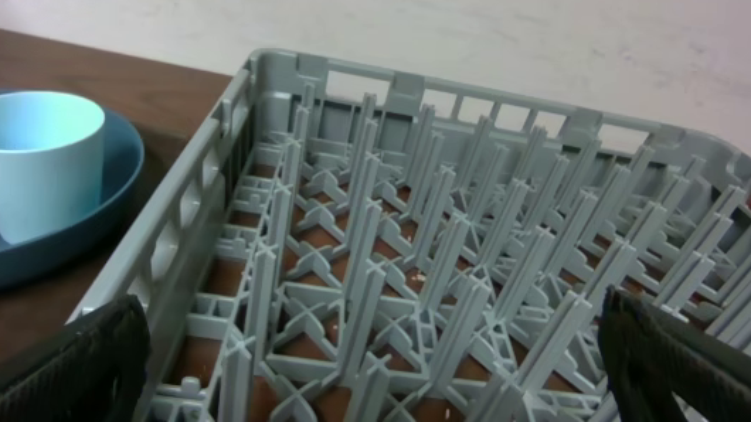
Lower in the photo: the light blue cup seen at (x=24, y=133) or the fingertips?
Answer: the fingertips
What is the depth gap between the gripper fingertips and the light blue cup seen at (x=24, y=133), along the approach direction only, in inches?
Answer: 7.9 inches
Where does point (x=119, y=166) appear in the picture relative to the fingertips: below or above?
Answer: above
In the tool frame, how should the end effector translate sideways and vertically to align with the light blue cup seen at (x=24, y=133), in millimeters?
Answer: left: 218 millimeters, down: 32 millimeters
